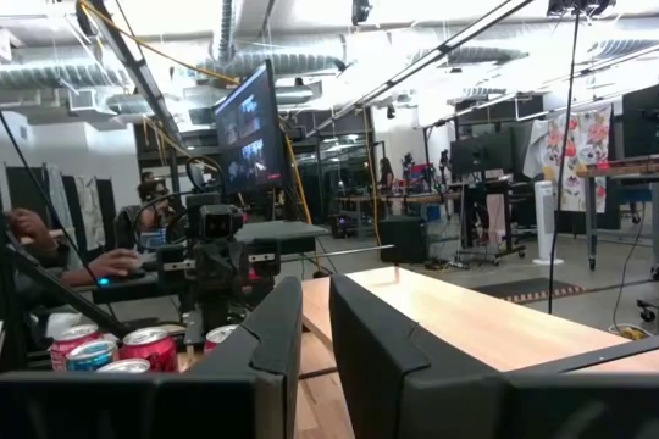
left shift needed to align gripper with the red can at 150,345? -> yes
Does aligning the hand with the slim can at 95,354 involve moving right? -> no
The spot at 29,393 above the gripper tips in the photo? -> no
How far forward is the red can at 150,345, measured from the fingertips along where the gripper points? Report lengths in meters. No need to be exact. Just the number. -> 0.28
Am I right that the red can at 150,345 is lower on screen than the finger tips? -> yes
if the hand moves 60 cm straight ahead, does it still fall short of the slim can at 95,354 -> no
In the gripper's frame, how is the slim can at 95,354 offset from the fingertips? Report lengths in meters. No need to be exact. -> 0.21 left, then 0.22 down, then 0.24 forward
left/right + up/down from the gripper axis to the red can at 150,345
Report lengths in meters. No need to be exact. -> 0.16 left, then 0.24 down
